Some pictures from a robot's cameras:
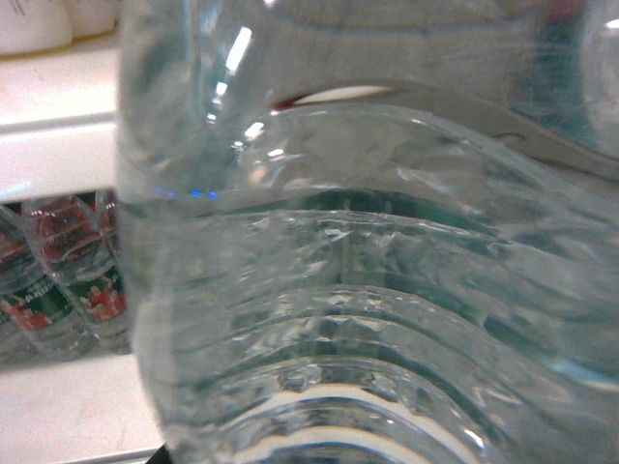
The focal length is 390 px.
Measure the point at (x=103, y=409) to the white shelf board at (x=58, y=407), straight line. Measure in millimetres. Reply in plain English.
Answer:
Roughly 48 mm.
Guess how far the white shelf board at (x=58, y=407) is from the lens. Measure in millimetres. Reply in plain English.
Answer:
Roughly 389 mm.
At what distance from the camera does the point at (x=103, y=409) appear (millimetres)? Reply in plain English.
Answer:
The camera is 384 mm from the point at (x=103, y=409).
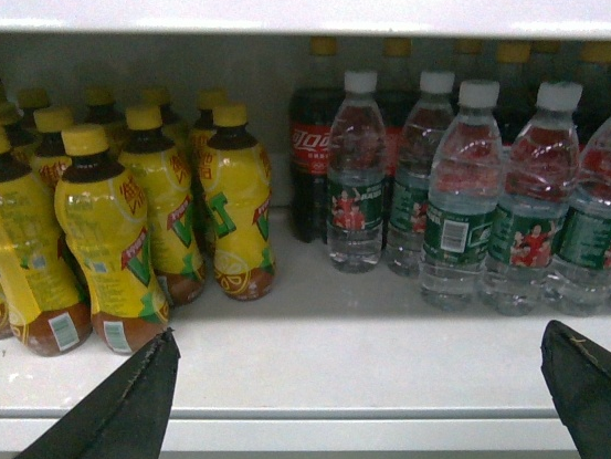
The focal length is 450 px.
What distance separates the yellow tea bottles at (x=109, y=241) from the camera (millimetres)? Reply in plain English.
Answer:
I'd estimate 345 mm.
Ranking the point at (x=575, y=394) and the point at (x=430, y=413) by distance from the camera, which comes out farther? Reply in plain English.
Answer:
Probably the point at (x=430, y=413).
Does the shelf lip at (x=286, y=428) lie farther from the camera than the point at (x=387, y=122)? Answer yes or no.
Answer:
no
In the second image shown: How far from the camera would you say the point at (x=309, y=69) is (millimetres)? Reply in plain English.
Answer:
Its depth is about 552 mm.
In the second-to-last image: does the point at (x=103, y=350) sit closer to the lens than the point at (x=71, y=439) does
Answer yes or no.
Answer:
no
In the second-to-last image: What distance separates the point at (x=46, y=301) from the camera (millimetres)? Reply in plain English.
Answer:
I'd say 366 mm.
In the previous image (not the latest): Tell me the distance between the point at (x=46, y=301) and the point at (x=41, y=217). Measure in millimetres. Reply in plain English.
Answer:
About 96 mm, straight-line.
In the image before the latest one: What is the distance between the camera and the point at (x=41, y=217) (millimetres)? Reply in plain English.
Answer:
The point at (x=41, y=217) sits about 317 mm away.
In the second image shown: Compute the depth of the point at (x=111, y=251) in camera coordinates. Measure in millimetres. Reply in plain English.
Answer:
The depth is 350 mm.
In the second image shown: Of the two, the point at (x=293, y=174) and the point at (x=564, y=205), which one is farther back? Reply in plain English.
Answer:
The point at (x=293, y=174) is deeper.
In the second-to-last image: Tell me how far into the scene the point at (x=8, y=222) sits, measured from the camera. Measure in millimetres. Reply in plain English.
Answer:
323 mm.
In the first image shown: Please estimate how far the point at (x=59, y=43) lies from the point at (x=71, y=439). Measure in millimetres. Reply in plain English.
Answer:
I get 348 mm.
